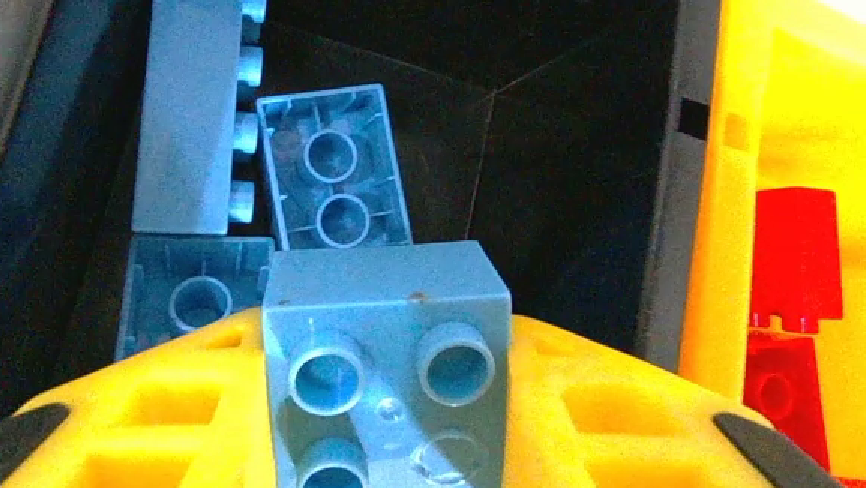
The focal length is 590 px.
**So how far away from us is the blue lego located at column 383, row 386 in this picture?**
8.0 centimeters

